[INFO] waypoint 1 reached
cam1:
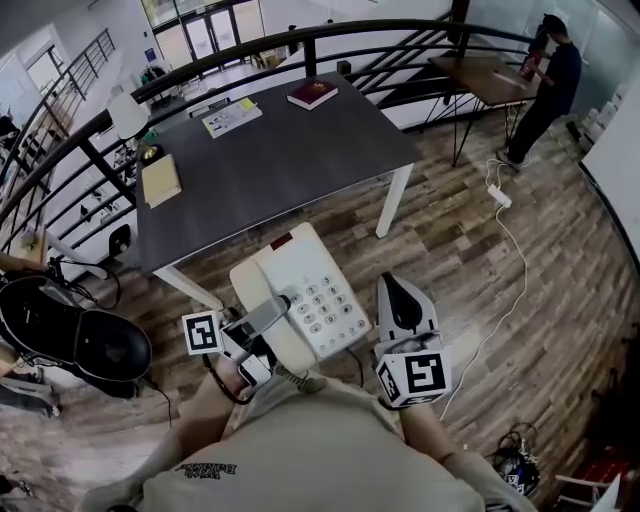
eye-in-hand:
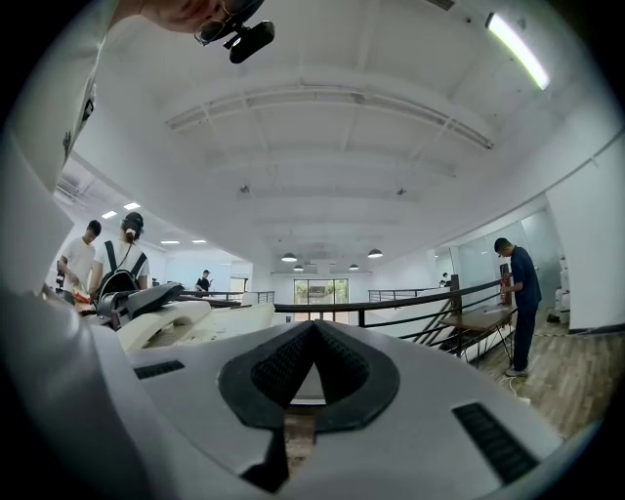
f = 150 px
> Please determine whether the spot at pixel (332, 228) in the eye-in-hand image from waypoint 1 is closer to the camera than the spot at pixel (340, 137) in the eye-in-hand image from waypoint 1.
no
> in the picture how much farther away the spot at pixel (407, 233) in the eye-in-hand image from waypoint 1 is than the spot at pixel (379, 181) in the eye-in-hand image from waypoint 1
The offset in depth of the spot at pixel (407, 233) in the eye-in-hand image from waypoint 1 relative to the spot at pixel (379, 181) in the eye-in-hand image from waypoint 1 is 1.37 m.
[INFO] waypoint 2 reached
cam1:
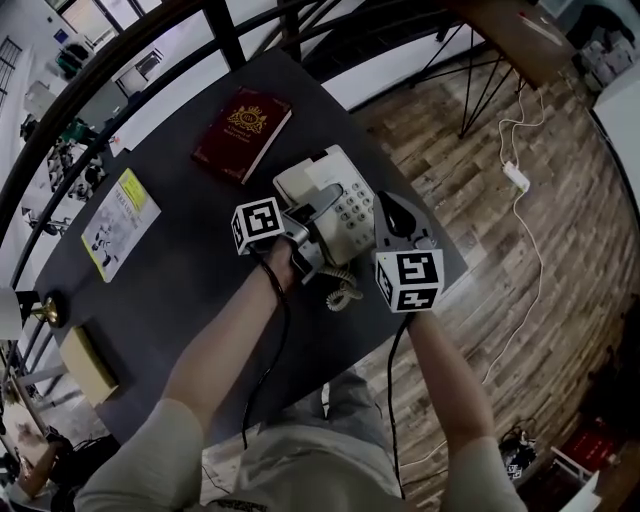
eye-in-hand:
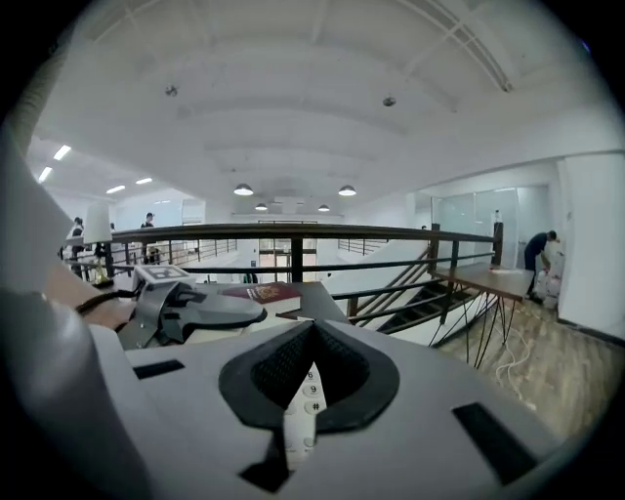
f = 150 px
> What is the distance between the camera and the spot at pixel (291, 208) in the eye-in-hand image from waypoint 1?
The camera sees the spot at pixel (291, 208) in the eye-in-hand image from waypoint 1 at a depth of 4.49 m.
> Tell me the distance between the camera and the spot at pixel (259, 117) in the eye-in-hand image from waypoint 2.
The spot at pixel (259, 117) in the eye-in-hand image from waypoint 2 lies at roughly 2.59 m from the camera.
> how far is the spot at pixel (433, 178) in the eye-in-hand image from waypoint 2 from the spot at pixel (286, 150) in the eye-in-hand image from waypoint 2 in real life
The vector from the spot at pixel (286, 150) in the eye-in-hand image from waypoint 2 to the spot at pixel (433, 178) in the eye-in-hand image from waypoint 2 has a length of 3.92 m.
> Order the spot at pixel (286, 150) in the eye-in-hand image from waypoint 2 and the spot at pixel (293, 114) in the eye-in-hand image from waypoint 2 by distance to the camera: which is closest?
For the spot at pixel (286, 150) in the eye-in-hand image from waypoint 2 versus the spot at pixel (293, 114) in the eye-in-hand image from waypoint 2, closer to the camera is the spot at pixel (293, 114) in the eye-in-hand image from waypoint 2.
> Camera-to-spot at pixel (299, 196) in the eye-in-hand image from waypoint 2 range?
Seen from the camera, the spot at pixel (299, 196) in the eye-in-hand image from waypoint 2 lies at a depth of 6.57 m.
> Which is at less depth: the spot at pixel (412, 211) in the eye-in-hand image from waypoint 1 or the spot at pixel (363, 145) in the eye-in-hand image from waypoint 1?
The spot at pixel (412, 211) in the eye-in-hand image from waypoint 1 and the spot at pixel (363, 145) in the eye-in-hand image from waypoint 1 differ in depth, and the closer of them is the spot at pixel (363, 145) in the eye-in-hand image from waypoint 1.
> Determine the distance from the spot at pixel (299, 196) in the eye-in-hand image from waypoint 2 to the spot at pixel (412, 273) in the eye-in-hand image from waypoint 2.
The direct distance between the spot at pixel (299, 196) in the eye-in-hand image from waypoint 2 and the spot at pixel (412, 273) in the eye-in-hand image from waypoint 2 works out to 5.57 m.
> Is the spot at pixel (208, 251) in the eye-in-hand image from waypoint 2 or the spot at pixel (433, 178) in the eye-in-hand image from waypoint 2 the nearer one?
Comparing the spot at pixel (208, 251) in the eye-in-hand image from waypoint 2 with the spot at pixel (433, 178) in the eye-in-hand image from waypoint 2, the nearer to the camera is the spot at pixel (433, 178) in the eye-in-hand image from waypoint 2.
